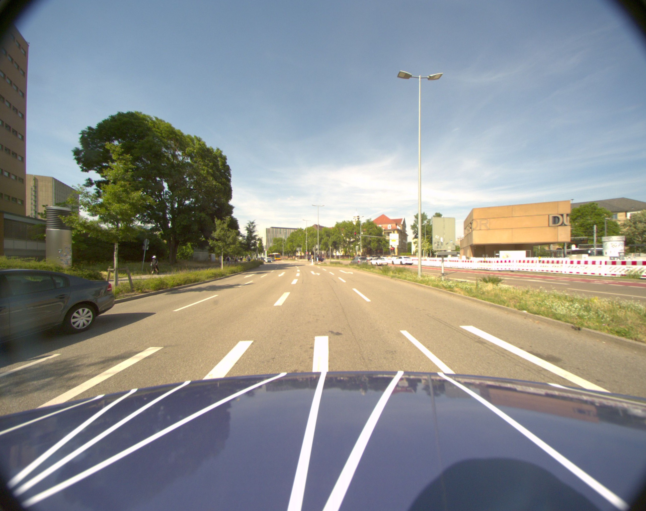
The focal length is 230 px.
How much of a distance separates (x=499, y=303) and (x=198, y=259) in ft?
153

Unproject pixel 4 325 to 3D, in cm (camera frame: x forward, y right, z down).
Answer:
(376, -530, 111)

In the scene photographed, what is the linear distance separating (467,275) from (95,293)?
2106cm

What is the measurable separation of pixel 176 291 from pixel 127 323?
20.3 feet

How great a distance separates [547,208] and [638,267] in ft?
58.2

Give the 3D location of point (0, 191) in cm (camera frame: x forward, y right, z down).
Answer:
(3325, -4751, -979)

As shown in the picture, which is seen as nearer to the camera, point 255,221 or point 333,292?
point 333,292

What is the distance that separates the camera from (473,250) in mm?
32590

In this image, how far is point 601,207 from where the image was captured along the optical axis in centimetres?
7829

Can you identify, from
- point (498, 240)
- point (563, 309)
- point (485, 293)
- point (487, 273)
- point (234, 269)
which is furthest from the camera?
point (498, 240)

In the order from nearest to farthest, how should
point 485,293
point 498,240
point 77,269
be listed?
point 485,293
point 77,269
point 498,240

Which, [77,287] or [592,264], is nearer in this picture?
[77,287]

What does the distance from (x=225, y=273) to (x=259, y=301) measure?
41.1 feet

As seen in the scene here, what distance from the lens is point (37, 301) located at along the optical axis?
4.27m

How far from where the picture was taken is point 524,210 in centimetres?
2725

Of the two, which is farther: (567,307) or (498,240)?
(498,240)

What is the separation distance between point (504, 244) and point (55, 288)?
131ft

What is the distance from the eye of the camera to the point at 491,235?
28751 mm

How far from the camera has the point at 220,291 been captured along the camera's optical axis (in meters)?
11.7

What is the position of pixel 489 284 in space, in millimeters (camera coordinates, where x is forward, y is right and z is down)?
(9869, 7199, 1142)

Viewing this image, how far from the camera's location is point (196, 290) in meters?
12.5

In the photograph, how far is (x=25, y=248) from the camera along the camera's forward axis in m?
19.7

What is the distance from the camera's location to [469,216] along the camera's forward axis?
34.5 meters
